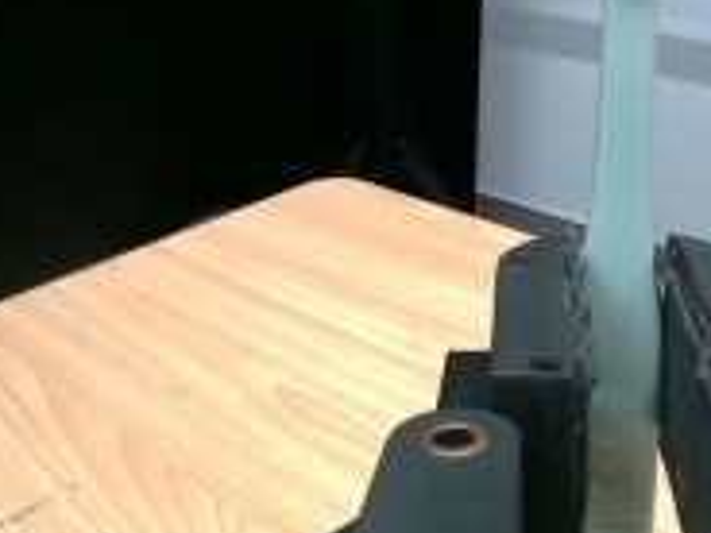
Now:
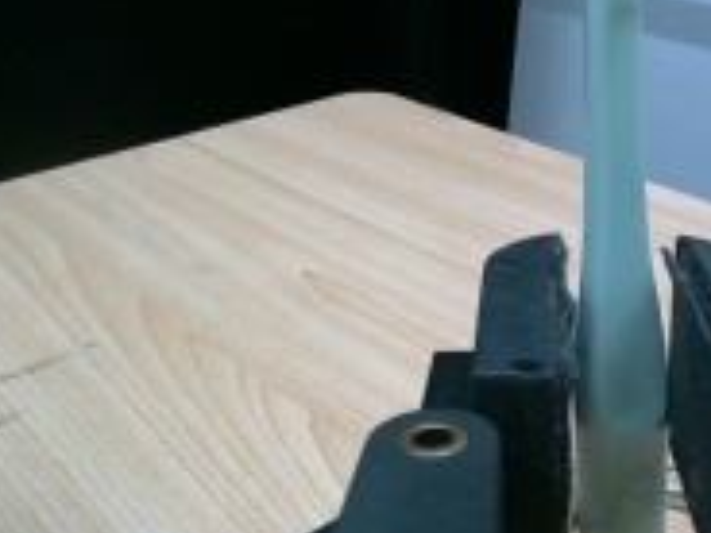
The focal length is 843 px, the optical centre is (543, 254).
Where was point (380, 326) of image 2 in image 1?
[350, 442]
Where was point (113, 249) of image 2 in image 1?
[90, 377]
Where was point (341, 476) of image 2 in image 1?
out of view
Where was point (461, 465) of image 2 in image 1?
on the gripper
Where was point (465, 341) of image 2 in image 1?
hidden
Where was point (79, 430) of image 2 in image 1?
out of view
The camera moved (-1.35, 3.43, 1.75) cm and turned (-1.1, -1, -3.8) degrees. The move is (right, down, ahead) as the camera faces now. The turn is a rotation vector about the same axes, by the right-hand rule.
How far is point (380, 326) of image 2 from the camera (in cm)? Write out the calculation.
Same point in image 1: (350, 442)
Lens distortion: small
Corrected for the turn = (350, 442) rotated by (1.1, 1, 3.8) degrees = (355, 412)
Parallax in y = 412 - 326 = 86 px
Pixels from centre = 412 - 254 = 158 px
Depth = (focal length · move down - pixels from centre · move ahead) / parallax = (843 · 3.43 - 158 · 1.75) / 86 = (2891.49 - 276.5) / 86 = 2614.99 / 86 = 30.4 cm
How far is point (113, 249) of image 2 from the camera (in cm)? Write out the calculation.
Same point in image 1: (90, 377)
Lens distortion: small
Corrected for the turn = (90, 377) rotated by (1.1, 1, 3.8) degrees = (103, 330)
Parallax in y = 330 - 249 = 81 px
Pixels from centre = 330 - 254 = 76 px
Depth = (focal length · move down - pixels from centre · move ahead) / parallax = (843 · 3.43 - 76 · 1.75) / 81 = (2891.49 - 133) / 81 = 2758.49 / 81 = 34.1 cm
